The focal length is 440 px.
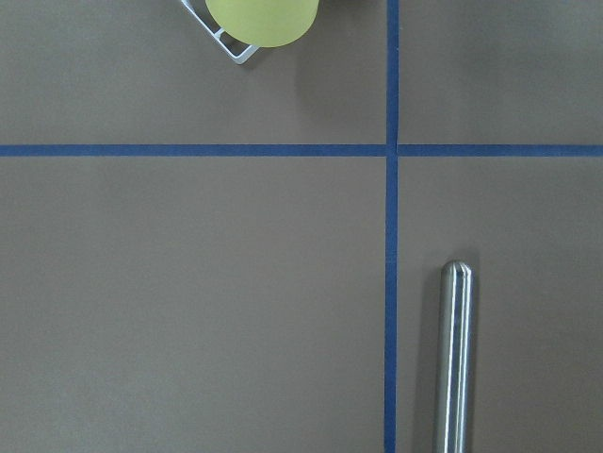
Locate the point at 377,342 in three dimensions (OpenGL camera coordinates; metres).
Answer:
(0.064, -0.095, -0.370)

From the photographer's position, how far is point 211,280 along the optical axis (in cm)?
37.3

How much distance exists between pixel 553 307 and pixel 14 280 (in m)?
0.459

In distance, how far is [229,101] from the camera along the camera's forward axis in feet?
1.215

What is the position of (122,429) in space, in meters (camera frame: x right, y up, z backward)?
(-0.154, -0.173, -0.377)

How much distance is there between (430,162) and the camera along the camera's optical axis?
367 mm

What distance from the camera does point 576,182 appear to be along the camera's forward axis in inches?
14.32

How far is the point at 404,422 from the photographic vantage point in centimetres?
37.0

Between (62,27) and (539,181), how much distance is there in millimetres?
424

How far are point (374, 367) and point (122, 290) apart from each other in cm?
22.5

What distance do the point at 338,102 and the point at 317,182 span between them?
0.228 feet

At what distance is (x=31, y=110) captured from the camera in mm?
375

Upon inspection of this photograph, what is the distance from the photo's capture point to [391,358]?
370mm

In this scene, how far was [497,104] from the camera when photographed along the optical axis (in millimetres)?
364

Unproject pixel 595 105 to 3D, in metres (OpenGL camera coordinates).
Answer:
(0.244, 0.103, -0.362)

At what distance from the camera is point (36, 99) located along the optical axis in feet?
1.229

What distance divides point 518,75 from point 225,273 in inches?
11.64

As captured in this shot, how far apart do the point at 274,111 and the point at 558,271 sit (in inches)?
10.71
